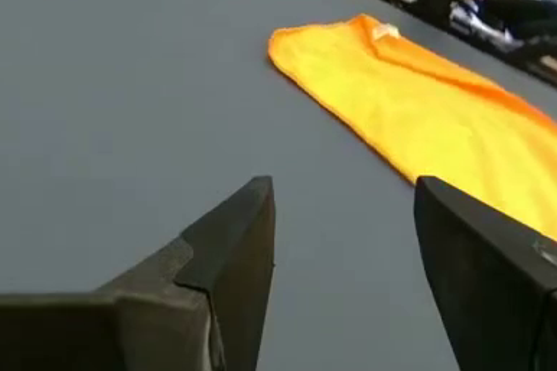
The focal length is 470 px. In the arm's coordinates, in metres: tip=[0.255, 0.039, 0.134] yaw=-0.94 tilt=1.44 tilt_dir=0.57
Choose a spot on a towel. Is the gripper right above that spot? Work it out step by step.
Towel: at (469, 136)
Going straight down, the gripper lands: below the picture
Offset right in the picture ~ 0.195 m
Offset up in the picture ~ 0.285 m
Picture right, in the arm's axes = (cos(yaw), sin(yaw)) = (cos(-0.94), sin(-0.94)) = (0.590, -0.808)
Picture up, in the arm's axes = (-sin(yaw), cos(yaw)) = (0.808, 0.590)
Move = offset right * picture right + offset up * picture up = 0.195 * (0.590, -0.808) + 0.285 * (0.808, 0.590) = (0.345, 0.011) m
New position = tip + move = (0.255, 0.039) + (0.345, 0.011) = (0.600, 0.050) m
Length of the move = sqrt(0.345**2 + 0.011**2) = 0.345 m
Lined up (within 0.02 m)? 0.345 >= 0.02, so no
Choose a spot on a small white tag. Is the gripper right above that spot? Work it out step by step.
Small white tag: at (386, 31)
Going straight down, the gripper lands: below the picture
Offset right in the picture ~ 0.116 m
Offset up in the picture ~ 0.423 m
Picture right, in the arm's axes = (cos(yaw), sin(yaw)) = (cos(-0.94), sin(-0.94)) = (0.590, -0.808)
Picture up, in the arm's axes = (-sin(yaw), cos(yaw)) = (0.808, 0.590)
Move = offset right * picture right + offset up * picture up = 0.116 * (0.590, -0.808) + 0.423 * (0.808, 0.590) = (0.410, 0.156) m
New position = tip + move = (0.255, 0.039) + (0.410, 0.156) = (0.665, 0.195) m
Length of the move = sqrt(0.410**2 + 0.156**2) = 0.439 m
Lined up (within 0.02 m)? 0.439 >= 0.02, so no
